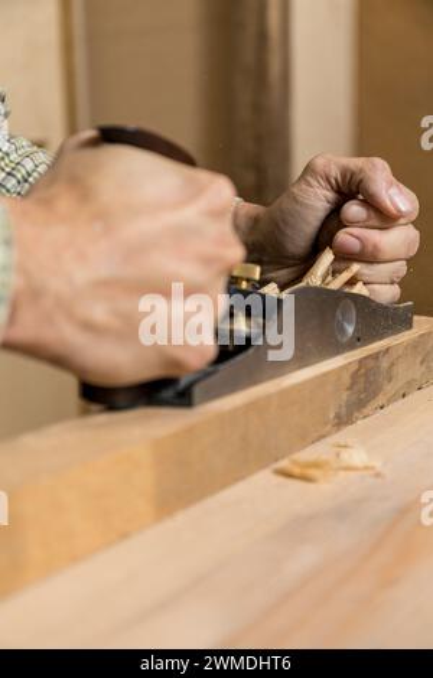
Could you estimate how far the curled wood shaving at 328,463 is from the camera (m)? 0.774 m
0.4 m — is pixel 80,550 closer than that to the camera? No
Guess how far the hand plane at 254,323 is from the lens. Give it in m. 0.815 m
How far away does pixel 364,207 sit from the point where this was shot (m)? 1.010 m
